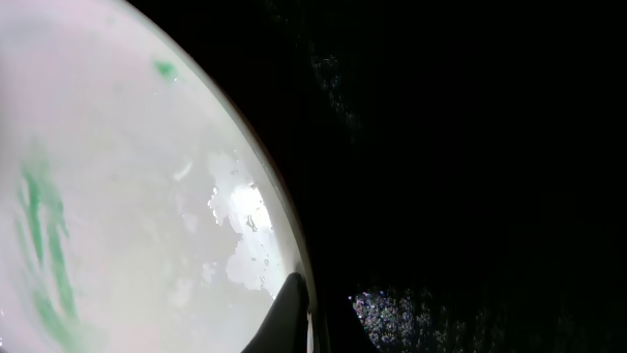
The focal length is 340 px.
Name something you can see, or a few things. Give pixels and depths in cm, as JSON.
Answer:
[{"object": "black tray", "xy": [434, 314], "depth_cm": 9.1}]

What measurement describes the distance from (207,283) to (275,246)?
0.094 ft

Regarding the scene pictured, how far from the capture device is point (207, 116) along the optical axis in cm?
8.6

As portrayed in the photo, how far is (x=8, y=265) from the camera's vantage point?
0.126 meters

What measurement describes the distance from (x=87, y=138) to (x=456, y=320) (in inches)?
4.61

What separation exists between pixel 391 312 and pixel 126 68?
0.098 meters

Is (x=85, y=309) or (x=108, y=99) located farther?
(x=85, y=309)

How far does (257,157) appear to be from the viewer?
8.6 cm

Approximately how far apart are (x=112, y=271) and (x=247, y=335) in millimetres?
52

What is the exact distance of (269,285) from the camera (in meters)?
0.095

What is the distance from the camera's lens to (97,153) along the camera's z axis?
9.9cm

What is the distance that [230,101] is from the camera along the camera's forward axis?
86 mm

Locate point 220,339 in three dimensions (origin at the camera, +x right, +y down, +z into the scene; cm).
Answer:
(-3.0, 5.3, 10.7)

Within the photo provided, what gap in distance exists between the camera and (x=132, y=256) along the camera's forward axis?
0.107m

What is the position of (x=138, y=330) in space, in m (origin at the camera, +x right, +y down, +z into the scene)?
(-0.063, 0.055, 0.118)

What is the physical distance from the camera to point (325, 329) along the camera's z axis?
2.78 inches
